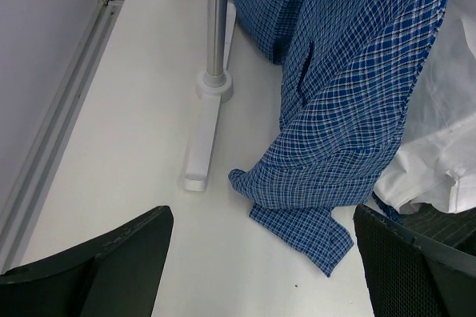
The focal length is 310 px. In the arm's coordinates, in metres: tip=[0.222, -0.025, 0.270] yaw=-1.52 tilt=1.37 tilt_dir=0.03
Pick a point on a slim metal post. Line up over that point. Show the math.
Slim metal post: at (214, 28)
Spot straight below the gripper: (236, 290)
Error right in the picture ≈ -0.045 m
Error up in the picture ≈ 0.294 m
Picture right, in the arm's axes = (cos(yaw), sin(yaw)) = (cos(-1.52), sin(-1.52)) = (0.051, -0.999)
Picture up, in the arm's axes = (-sin(yaw), cos(yaw)) = (0.999, 0.051)
Move = error right * picture right + error up * picture up = -0.045 * (0.051, -0.999) + 0.294 * (0.999, 0.051) = (0.291, 0.060) m
Goal = tip + move = (0.222, -0.025) + (0.291, 0.060) = (0.513, 0.035) m
Length of the move = sqrt(0.291^2 + 0.060^2) = 0.297 m
Lined up before moving (within 0.02 m)? 0.297 >= 0.02, so no
